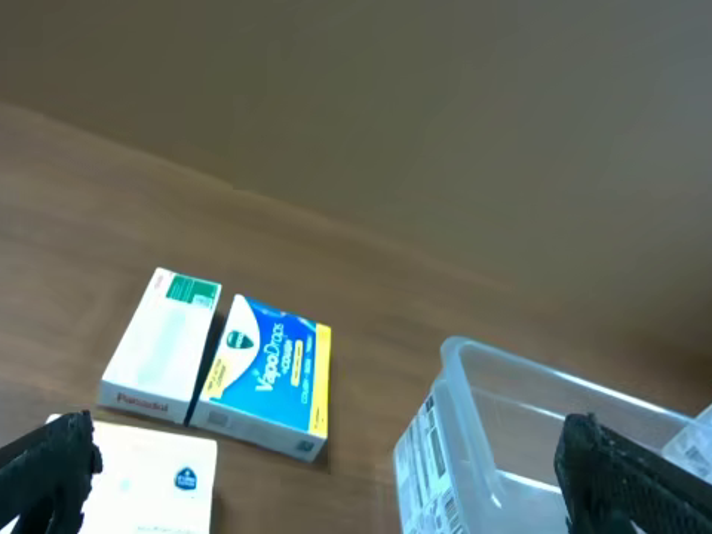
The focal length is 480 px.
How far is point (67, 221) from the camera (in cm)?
40.7
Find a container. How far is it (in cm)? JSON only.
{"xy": [503, 398], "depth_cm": 31.0}
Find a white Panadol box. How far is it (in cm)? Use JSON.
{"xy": [147, 383], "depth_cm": 27.1}
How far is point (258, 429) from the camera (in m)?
0.284
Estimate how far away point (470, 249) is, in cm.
67.1
